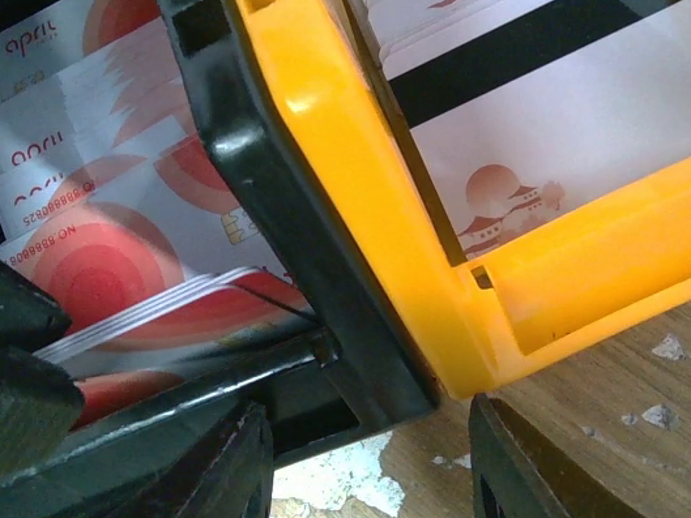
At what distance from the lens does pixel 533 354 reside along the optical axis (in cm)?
8.4

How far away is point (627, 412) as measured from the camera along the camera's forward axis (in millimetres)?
113

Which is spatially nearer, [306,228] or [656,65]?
[306,228]

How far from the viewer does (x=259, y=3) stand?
64 mm

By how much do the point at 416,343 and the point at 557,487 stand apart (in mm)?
32

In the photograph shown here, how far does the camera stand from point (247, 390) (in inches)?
3.61

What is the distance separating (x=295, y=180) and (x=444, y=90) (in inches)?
2.77

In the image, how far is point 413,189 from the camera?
0.224 feet

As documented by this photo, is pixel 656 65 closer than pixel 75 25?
Yes

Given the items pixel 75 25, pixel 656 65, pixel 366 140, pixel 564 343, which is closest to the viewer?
pixel 366 140

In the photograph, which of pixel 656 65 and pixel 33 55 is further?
pixel 33 55

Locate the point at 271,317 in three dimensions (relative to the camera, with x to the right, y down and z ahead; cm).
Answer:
(-1.3, 1.1, 9.3)

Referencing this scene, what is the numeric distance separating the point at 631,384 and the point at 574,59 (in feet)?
0.247

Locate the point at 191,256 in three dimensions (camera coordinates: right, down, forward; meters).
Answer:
(-0.040, -0.001, 0.135)

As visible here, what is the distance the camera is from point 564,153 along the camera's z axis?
0.113 metres

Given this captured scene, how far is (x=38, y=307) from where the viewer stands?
0.093 m

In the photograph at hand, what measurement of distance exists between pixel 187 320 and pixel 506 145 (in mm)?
78

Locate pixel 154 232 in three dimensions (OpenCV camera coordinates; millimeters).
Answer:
(-51, -7, 138)

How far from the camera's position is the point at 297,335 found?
95 mm

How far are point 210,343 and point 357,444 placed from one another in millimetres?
53

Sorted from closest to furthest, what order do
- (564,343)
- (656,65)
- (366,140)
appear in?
(366,140) < (564,343) < (656,65)

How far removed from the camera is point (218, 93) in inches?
2.41

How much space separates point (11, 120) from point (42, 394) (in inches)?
4.85
